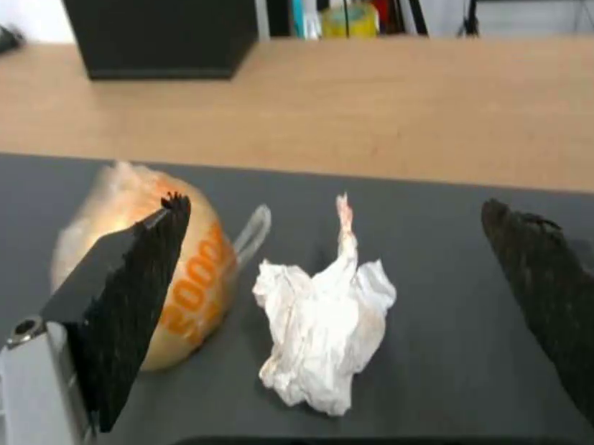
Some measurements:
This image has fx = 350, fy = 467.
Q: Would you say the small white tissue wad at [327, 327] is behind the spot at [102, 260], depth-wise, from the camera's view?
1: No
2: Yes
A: 2
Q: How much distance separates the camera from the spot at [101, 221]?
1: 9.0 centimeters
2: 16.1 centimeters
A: 2
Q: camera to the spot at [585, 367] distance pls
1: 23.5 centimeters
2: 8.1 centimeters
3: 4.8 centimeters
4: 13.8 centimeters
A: 2
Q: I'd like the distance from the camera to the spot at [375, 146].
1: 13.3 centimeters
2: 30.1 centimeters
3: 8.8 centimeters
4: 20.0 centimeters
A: 2
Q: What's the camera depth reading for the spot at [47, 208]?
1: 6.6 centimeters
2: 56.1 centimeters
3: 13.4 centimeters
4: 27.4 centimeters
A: 4
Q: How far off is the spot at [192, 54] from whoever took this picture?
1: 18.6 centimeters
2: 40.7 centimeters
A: 2
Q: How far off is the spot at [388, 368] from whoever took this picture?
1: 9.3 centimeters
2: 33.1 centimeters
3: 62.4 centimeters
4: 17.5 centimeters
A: 4
